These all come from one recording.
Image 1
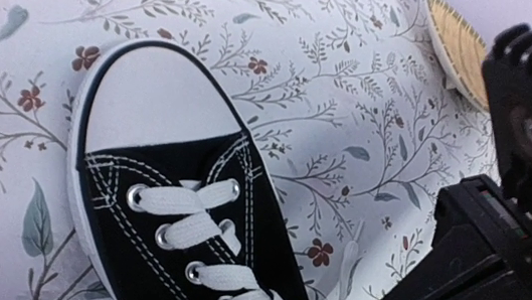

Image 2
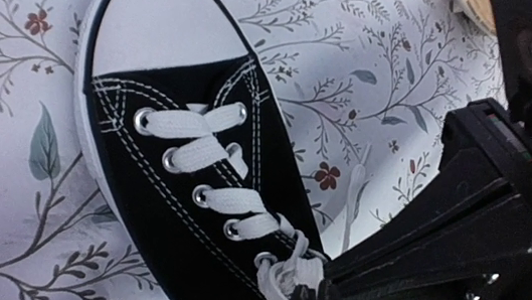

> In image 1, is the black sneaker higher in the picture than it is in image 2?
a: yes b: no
b
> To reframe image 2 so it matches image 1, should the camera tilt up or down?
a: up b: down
a
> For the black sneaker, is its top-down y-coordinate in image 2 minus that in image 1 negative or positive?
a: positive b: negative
b
